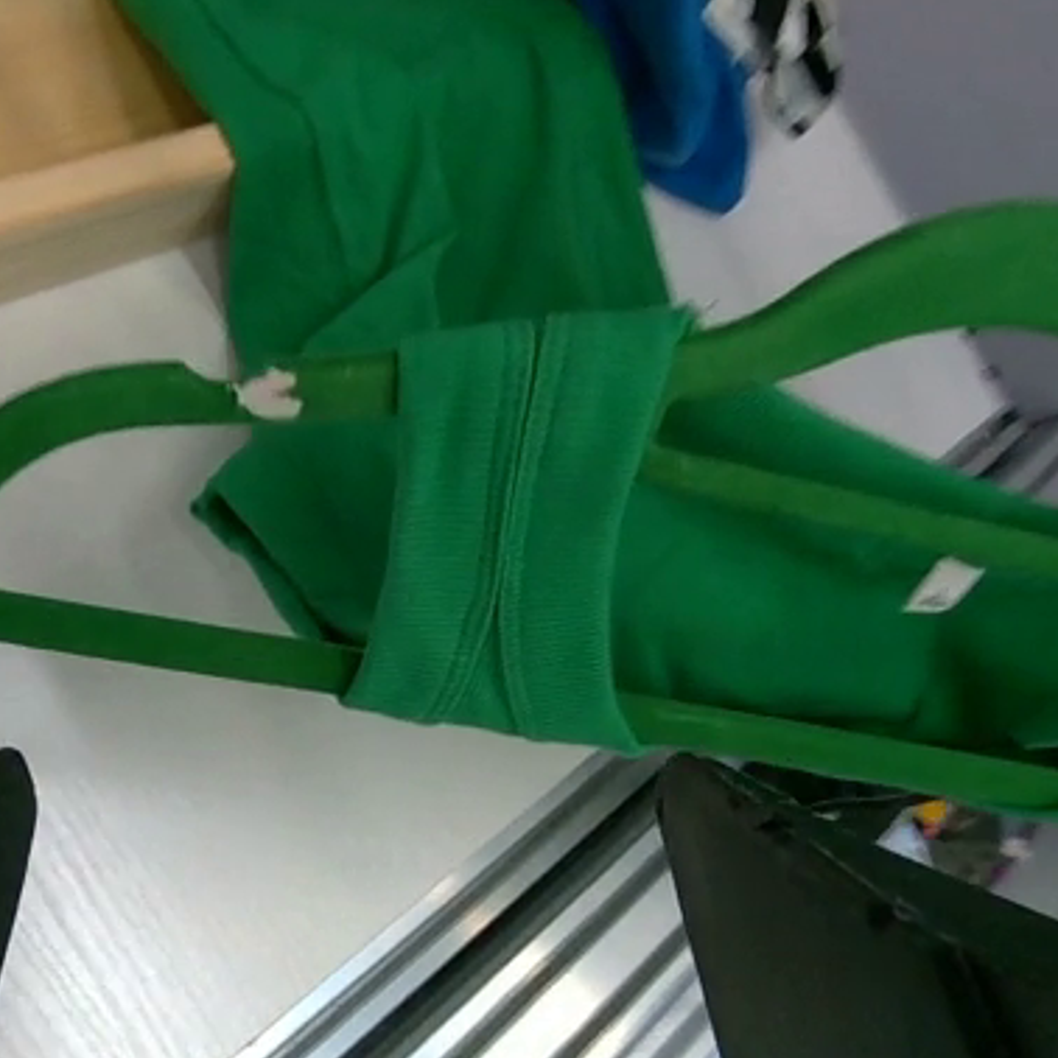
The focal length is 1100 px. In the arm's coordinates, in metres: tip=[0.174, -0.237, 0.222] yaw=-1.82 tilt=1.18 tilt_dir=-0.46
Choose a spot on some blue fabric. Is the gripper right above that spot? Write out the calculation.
Blue fabric: at (678, 71)
Where the gripper would land: (39, 872)
Offset right in the picture ≈ 0.210 m
Offset up in the picture ≈ 0.326 m
Picture right, in the arm's axes = (cos(yaw), sin(yaw)) = (cos(-1.82), sin(-1.82)) = (-0.247, -0.969)
Picture up, in the arm's axes = (-sin(yaw), cos(yaw)) = (0.969, -0.247)
Move = offset right × picture right + offset up × picture up = 0.210 × (-0.247, -0.969) + 0.326 × (0.969, -0.247) = (0.264, -0.284) m
Target = tip + move = (0.174, -0.237) + (0.264, -0.284) = (0.438, -0.521) m
Length of the move = √(0.264² + (-0.284)²) = 0.388 m
Lined up (within 0.02 m)? 0.388 ≥ 0.02, so no
